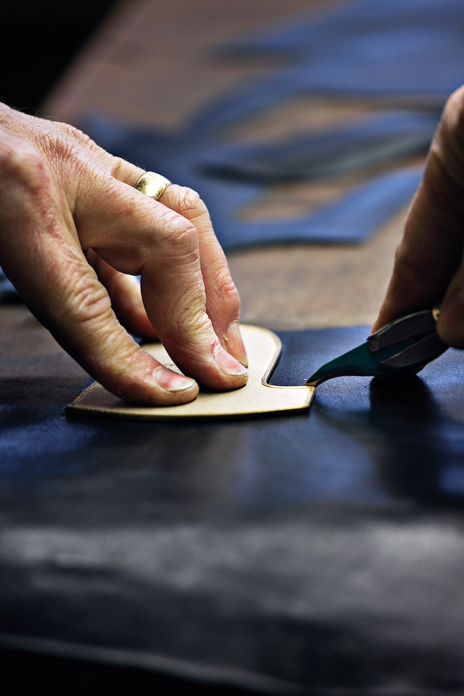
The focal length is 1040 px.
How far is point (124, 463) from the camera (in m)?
0.451
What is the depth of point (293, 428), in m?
0.471
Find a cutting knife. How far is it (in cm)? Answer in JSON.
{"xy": [389, 351], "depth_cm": 48.3}
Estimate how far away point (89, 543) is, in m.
0.411
